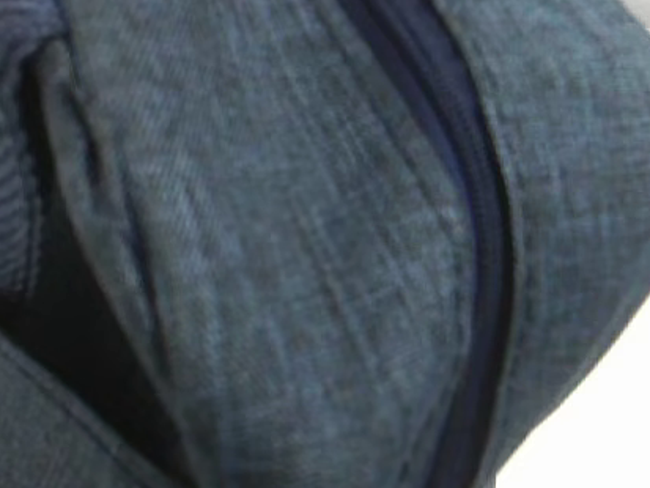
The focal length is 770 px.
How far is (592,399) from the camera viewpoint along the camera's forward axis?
1.048ft

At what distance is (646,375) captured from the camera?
337mm

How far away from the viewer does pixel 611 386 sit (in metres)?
0.327

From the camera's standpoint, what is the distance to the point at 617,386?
32.8cm

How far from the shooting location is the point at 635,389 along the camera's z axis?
0.330 metres
